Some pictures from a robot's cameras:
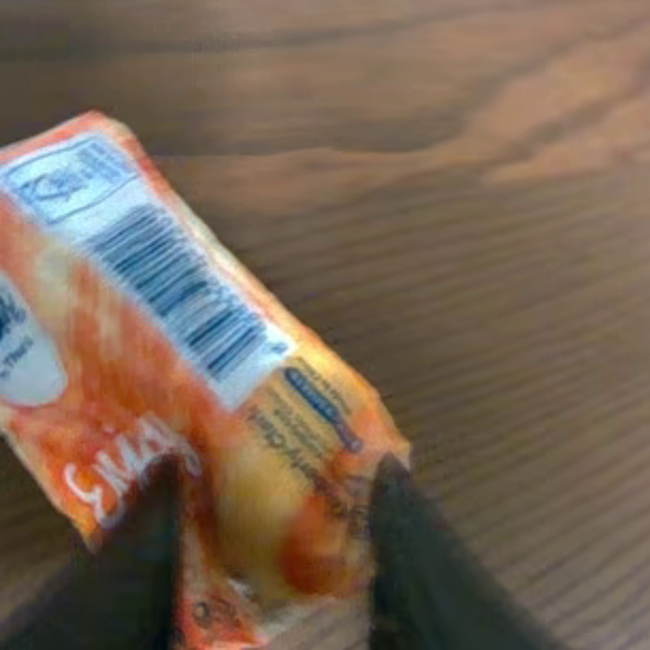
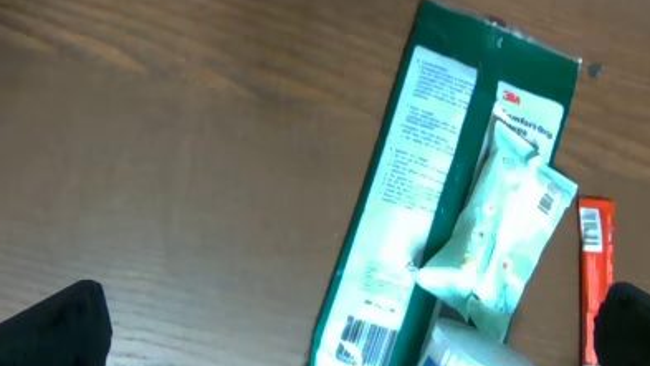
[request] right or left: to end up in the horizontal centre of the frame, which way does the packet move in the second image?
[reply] left
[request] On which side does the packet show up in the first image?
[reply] left
